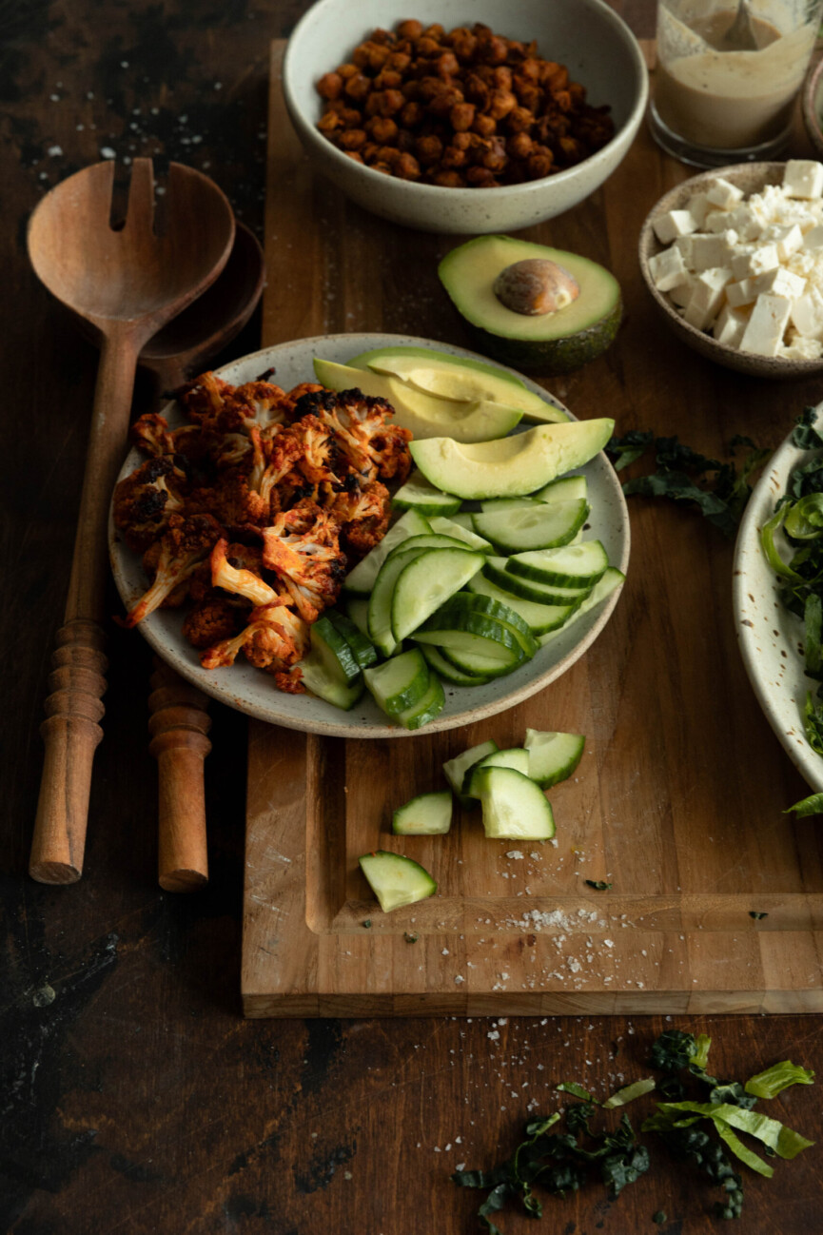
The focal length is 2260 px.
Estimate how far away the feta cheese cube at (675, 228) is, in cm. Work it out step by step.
Opposite edges: (654, 234), (692, 216)
Physical size ≈ 2.1 cm
Size in pixels = √((692 - 654)² + (234 - 216)²) = 42 px
Depth = focal length × physical size / size in pixels = 2260 × 2.1 / 42 = 113.0 cm
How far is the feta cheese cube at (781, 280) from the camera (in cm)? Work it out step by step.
Opposite edges: (749, 281), (806, 283)
Physical size ≈ 2.8 cm
Size in pixels = √((806 - 749)² + (283 - 281)²) = 57 px
Depth = focal length × physical size / size in pixels = 2260 × 2.8 / 57 = 111.0 cm
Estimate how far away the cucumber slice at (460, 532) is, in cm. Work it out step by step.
Opposite edges: (429, 520), (492, 547)
Physical size ≈ 3.2 cm
Size in pixels = √((492 - 429)² + (547 - 520)²) = 69 px
Depth = focal length × physical size / size in pixels = 2260 × 3.2 / 69 = 104.8 cm
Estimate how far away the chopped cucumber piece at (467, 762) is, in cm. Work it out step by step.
Opposite edges: (446, 779), (498, 749)
Physical size ≈ 2.7 cm
Size in pixels = √((498 - 446)² + (779 - 749)²) = 60 px
Depth = focal length × physical size / size in pixels = 2260 × 2.7 / 60 = 101.7 cm
